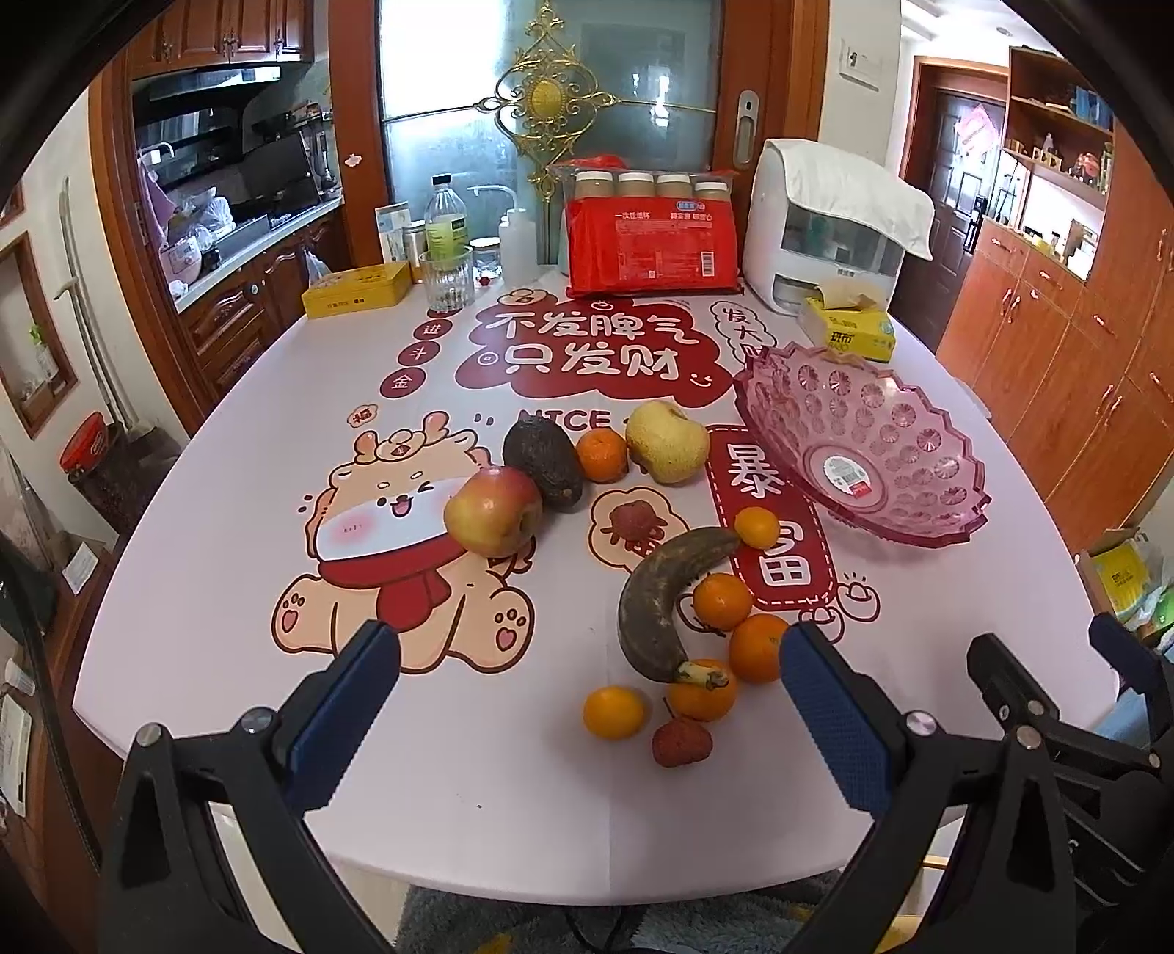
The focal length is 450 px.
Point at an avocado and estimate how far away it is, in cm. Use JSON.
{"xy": [544, 459], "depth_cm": 33.7}
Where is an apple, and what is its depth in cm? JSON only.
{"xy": [492, 511], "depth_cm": 29.1}
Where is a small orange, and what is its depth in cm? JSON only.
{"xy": [602, 456], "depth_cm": 36.3}
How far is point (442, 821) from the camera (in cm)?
20.3
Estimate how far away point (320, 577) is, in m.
0.311
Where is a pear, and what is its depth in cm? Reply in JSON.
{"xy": [666, 441], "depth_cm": 34.4}
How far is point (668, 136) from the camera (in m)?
0.599
